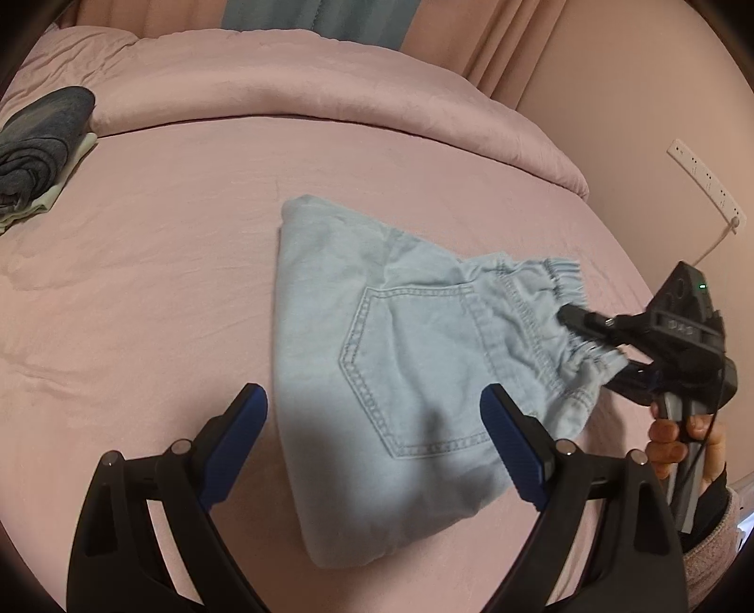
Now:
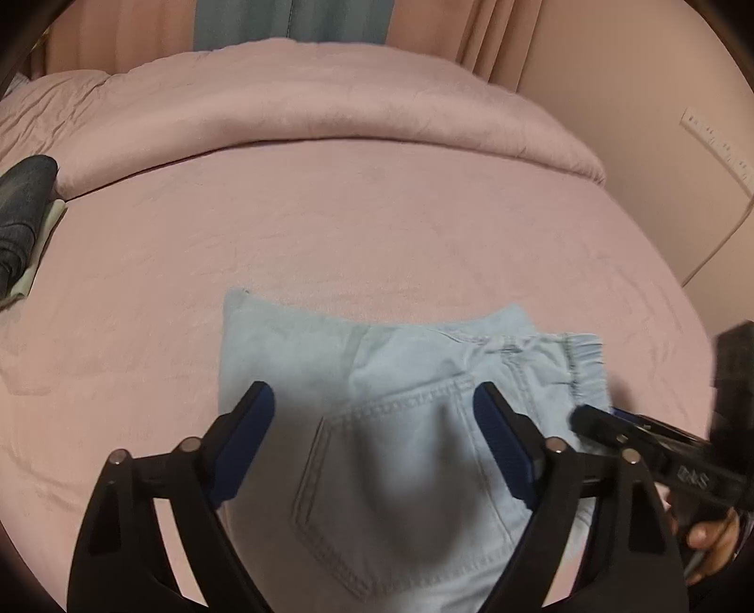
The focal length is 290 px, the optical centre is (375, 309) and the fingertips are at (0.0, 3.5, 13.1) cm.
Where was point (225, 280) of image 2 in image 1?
[273, 206]
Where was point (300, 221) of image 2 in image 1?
[333, 176]
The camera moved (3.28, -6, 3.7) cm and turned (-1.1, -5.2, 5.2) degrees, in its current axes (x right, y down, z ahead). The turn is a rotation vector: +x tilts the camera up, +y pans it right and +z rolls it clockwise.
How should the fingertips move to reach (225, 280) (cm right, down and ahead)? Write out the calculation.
Same point in image 1: (273, 206)
Lens distortion: too large to triangulate
Depth ≈ 18.3 cm
Right of the camera ≈ -10.5 cm
Down from the camera ≈ -2.0 cm
Offset = (right, down, depth) − fingertips = (-10.5, -2.0, 18.3) − (0.0, 3.5, 13.1) = (-10.5, -5.5, 5.2) cm
Is that point where the fingertips would close? no
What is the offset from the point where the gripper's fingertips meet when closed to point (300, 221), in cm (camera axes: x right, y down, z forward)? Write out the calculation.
Same point in image 1: (333, 176)
Lens distortion: small
Corrected for the turn = (333, 176) rotated by (1.1, 5.2, -5.2) degrees = (347, 174)
Parallax in x = 347 − 300 = 47 px
Pixels from centre = 347 − 375 = -28 px
Depth = (focal length × move right − pixels from centre × move ahead) / parallax = (290 × 3.28 − (-28) × 3.7) / 47 = (951.2 − (-103.6)) / 47 = 1054.8 / 47 = 22.4 cm
Right of the camera ≈ -6.1 cm
Down from the camera ≈ -7.1 cm
Offset = (right, down, depth) − fingertips = (-6.1, -7.1, 22.4) − (0.0, 3.5, 13.1) = (-6.1, -10.6, 9.3) cm
Is that point where the fingertips would close? no
